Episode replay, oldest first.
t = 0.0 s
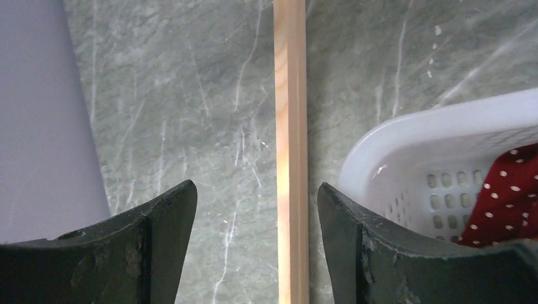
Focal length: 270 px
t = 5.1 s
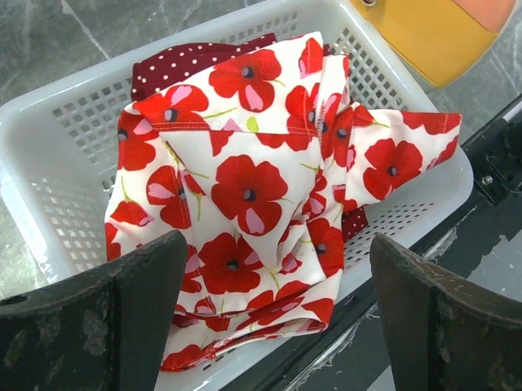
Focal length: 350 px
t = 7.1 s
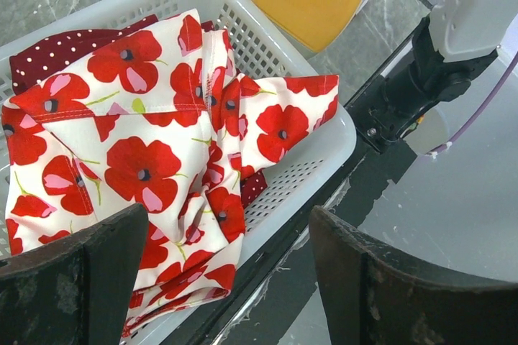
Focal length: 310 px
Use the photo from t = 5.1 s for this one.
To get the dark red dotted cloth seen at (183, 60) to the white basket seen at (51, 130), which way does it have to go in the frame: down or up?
Down
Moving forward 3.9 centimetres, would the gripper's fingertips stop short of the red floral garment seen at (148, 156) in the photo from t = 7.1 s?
Yes
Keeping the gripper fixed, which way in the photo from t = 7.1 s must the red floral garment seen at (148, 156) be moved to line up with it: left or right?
Right
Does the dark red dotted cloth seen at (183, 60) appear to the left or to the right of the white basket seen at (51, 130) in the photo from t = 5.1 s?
Right
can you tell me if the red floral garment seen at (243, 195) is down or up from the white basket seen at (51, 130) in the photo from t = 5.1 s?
Down
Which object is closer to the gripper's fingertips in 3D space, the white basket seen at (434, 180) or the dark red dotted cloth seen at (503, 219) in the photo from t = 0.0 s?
The white basket
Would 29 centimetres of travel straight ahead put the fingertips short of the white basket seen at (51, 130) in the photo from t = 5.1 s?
No
